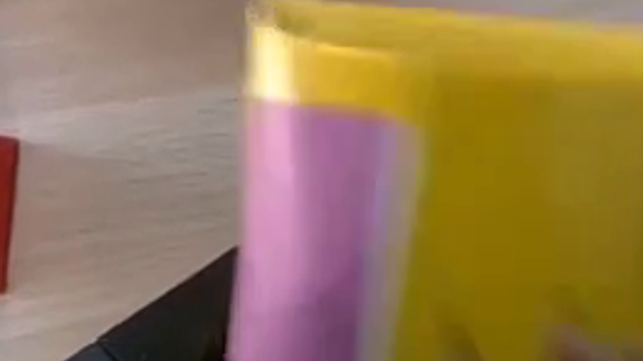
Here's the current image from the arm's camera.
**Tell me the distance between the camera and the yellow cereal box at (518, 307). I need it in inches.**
Its depth is about 2.4in.

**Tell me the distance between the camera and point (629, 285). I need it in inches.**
Its depth is about 2.4in.

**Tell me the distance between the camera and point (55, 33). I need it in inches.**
Its depth is about 8.9in.

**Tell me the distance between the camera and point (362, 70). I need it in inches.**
Its depth is about 2.4in.

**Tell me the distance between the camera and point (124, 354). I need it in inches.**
Its depth is about 2.8in.

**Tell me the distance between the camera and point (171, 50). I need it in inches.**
Its depth is about 8.5in.

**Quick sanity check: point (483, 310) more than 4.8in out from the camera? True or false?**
false

